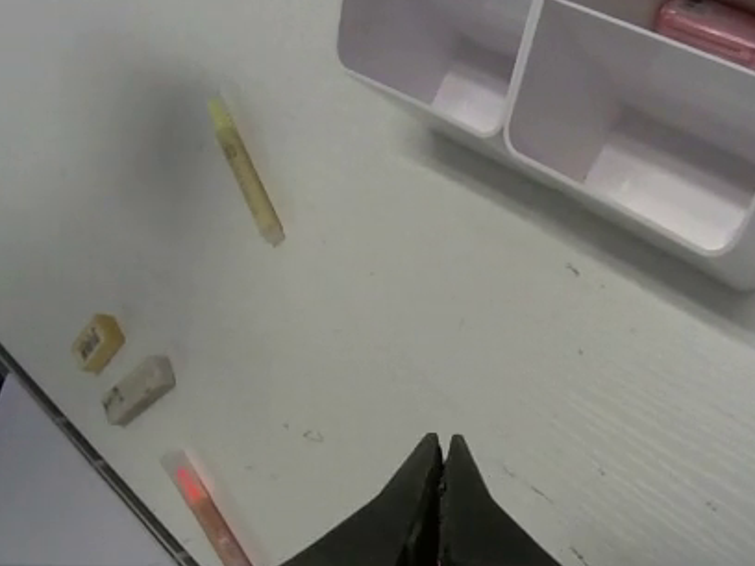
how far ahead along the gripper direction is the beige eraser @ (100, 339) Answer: about 0.220 meters
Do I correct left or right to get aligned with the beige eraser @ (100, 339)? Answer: left
